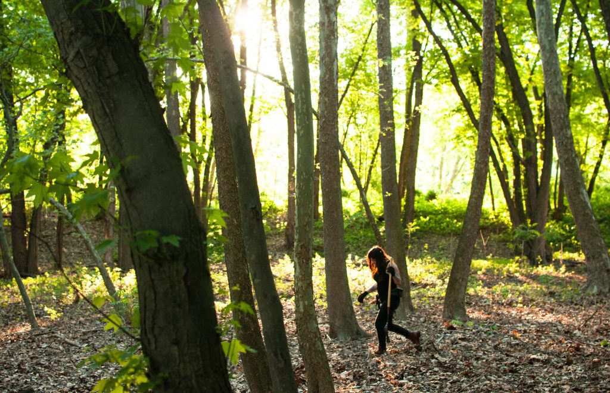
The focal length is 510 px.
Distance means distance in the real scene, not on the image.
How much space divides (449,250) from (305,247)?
1782cm

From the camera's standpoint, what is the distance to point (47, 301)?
1348cm

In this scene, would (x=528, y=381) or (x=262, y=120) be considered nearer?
(x=528, y=381)

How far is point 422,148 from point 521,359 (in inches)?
1830

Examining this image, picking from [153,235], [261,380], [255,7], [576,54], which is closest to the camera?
[153,235]

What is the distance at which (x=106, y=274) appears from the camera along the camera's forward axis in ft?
27.6

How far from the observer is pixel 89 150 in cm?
3062

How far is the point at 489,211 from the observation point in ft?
88.2

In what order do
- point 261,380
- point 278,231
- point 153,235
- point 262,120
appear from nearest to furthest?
point 153,235, point 261,380, point 278,231, point 262,120

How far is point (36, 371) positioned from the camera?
7.60 metres

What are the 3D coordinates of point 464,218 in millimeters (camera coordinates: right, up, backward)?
(2905, -395, -9312)

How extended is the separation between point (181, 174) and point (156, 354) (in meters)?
0.81

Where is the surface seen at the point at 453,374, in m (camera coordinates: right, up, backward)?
(1.87, -2.25, -6.46)

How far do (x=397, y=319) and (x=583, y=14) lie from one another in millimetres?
13916

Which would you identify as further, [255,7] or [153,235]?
[255,7]

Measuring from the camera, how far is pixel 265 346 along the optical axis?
3557mm

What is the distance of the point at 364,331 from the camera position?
8.95m

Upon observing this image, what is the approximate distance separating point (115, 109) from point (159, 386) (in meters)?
1.25

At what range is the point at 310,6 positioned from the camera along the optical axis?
17.9m

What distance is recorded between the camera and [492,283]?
13922 mm

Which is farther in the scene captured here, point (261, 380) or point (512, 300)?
point (512, 300)

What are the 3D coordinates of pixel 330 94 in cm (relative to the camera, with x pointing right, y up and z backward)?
(40, 157, -789)

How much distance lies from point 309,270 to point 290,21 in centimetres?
249
